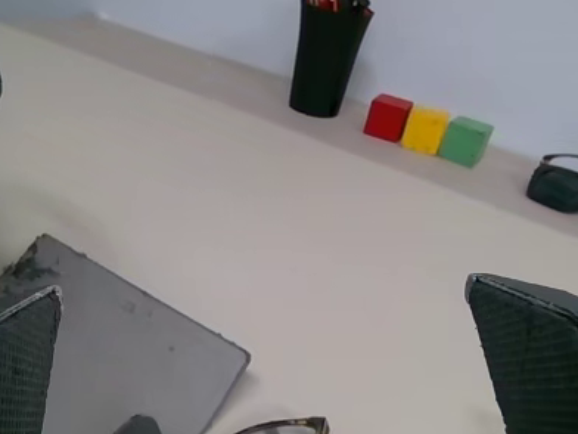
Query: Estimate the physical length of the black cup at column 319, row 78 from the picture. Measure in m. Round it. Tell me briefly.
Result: I'd say 0.11 metres.
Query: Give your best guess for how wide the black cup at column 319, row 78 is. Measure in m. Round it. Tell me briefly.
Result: Around 0.07 metres across.
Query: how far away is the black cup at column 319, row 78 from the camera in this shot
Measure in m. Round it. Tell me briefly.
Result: It's 0.67 metres away.
